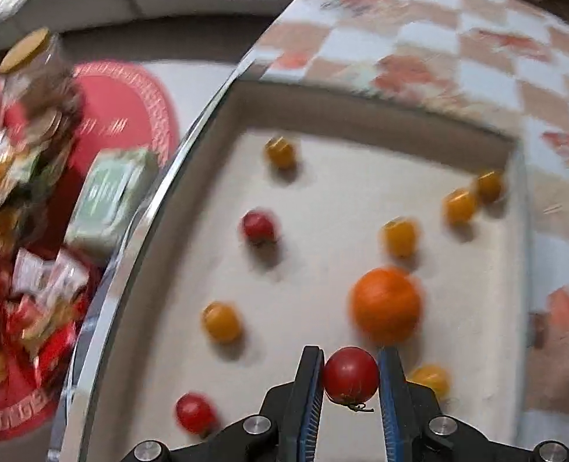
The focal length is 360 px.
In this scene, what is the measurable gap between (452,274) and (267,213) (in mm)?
115

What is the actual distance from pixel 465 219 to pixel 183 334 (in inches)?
7.13

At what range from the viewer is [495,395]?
157 millimetres

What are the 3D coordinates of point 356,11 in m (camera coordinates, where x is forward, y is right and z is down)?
(0.349, 0.069, -0.251)

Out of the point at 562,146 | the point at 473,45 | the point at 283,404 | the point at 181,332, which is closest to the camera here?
the point at 283,404

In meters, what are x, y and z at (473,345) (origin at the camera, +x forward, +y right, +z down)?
(0.175, 0.106, 0.065)

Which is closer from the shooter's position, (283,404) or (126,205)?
(283,404)

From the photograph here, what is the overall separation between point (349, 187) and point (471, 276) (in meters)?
0.096

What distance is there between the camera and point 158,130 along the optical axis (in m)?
0.543

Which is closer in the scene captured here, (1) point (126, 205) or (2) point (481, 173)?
(2) point (481, 173)

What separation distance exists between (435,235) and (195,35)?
1388mm

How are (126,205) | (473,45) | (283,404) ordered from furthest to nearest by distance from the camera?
(126,205)
(473,45)
(283,404)

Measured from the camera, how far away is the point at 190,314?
0.196m

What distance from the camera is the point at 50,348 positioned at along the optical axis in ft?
1.125

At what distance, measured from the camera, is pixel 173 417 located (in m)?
0.169

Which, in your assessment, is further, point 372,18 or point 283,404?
point 372,18

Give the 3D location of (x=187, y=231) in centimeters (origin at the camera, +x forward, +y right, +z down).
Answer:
(22.3, -6.2, -0.1)

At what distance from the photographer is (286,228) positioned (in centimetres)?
21.7

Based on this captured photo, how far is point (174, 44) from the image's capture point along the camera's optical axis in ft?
4.094

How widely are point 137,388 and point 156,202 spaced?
105mm

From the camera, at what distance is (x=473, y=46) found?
315 mm

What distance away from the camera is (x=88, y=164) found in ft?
1.732

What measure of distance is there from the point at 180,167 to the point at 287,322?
0.361 feet
